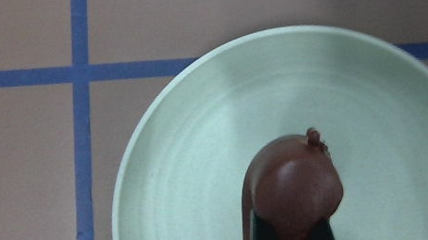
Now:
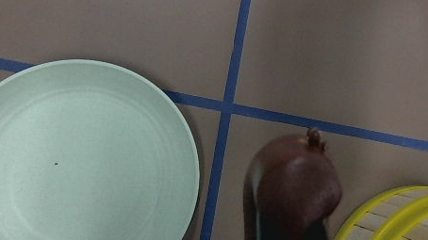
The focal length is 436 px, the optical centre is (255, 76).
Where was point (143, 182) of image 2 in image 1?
[395, 194]
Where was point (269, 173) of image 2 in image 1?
moved
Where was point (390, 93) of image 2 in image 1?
out of view
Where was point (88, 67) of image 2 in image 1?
[270, 41]
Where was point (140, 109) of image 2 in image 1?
[361, 85]
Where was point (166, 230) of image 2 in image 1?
out of view
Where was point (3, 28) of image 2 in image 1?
[134, 17]
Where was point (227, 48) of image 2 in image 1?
out of view
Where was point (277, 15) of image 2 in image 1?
out of view
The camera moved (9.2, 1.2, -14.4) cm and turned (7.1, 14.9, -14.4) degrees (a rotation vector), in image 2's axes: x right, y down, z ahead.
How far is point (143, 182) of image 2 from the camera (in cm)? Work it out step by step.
Same point in image 1: (395, 194)
Lens distortion: small
With the camera's turn undone = (395, 194) rotated by (-7.1, -14.9, 14.4) degrees = (241, 266)
Parallax in x = 241 - 143 = 98 px
Pixels from centre = 241 - 255 = -14 px
Depth = (focal length · move right - pixels from centre · move ahead) / parallax = (436 · 9.2 - (-14) · (-14.4)) / 98 = (4011.2 - 201.6) / 98 = 3809.6 / 98 = 38.9 cm
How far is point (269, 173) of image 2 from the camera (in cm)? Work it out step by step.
Same point in image 1: it moved, so can't triangulate
Depth ≈ 15.1 cm
